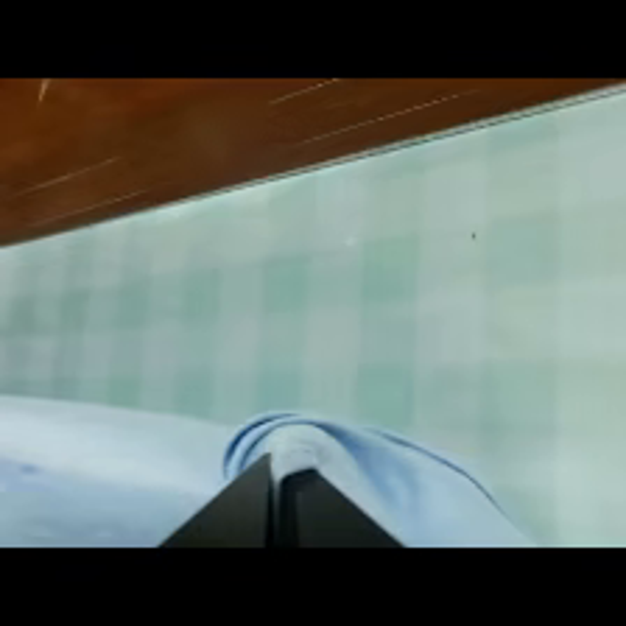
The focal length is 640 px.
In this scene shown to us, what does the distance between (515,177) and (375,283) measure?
0.337ft

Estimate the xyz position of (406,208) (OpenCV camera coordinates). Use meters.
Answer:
(0.087, -0.090, 0.411)

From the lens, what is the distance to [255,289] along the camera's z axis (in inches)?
18.58

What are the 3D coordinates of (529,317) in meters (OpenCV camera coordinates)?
(0.142, -0.017, 0.353)

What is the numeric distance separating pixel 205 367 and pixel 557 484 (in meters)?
0.258

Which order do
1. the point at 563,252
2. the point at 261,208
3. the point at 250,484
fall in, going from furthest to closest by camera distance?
the point at 261,208, the point at 563,252, the point at 250,484

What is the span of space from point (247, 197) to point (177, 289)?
9.4cm

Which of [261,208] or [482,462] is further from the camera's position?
[261,208]

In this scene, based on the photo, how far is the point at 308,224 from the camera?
1.498 ft

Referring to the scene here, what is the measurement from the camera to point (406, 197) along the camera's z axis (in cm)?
41.3

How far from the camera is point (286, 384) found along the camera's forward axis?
0.438 meters

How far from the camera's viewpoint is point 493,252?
0.372m

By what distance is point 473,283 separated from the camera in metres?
0.376

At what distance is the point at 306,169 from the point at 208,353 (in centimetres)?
15.4

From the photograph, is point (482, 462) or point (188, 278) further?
point (188, 278)

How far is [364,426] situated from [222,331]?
142 mm

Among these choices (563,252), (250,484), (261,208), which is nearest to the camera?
(250,484)

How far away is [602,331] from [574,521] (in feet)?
0.319

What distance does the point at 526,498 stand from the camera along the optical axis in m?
0.333

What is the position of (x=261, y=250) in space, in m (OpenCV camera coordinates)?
(-0.008, -0.073, 0.478)

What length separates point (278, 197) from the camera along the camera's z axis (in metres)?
0.479

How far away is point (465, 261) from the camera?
0.382 meters

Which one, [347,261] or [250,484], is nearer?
[250,484]
